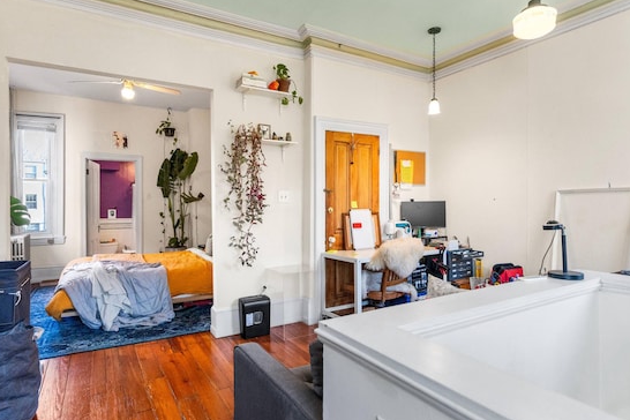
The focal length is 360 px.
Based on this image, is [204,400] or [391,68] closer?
[204,400]

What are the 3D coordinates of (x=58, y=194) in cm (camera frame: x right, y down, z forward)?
(-403, -24, 551)

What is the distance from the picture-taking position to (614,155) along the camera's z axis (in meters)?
3.05

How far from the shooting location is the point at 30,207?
5.42m

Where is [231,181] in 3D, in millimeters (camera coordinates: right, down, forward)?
(-789, -264, 3356)

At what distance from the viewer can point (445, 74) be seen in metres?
4.42

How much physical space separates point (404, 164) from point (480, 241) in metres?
1.23

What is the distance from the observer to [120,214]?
255 inches

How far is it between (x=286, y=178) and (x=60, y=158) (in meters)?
4.13

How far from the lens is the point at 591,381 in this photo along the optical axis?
1.58 m

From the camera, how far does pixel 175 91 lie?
464 centimetres

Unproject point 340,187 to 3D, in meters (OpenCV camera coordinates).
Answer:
(0.27, -0.24, 3.90)

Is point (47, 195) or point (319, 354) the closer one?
point (319, 354)

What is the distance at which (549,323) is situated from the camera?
1433mm

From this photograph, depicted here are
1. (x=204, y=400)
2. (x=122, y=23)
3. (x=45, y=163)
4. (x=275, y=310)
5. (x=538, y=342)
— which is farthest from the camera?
(x=45, y=163)

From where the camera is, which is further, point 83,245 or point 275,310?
point 83,245

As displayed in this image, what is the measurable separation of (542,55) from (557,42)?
15 cm

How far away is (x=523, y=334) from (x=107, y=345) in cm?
321

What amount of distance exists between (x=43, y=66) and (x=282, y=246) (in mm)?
2483

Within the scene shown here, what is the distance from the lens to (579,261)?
3.27 metres

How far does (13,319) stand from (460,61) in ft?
15.5

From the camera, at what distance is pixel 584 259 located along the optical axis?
3236 mm

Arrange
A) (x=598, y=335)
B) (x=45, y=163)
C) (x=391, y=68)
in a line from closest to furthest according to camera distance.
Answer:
(x=598, y=335)
(x=391, y=68)
(x=45, y=163)
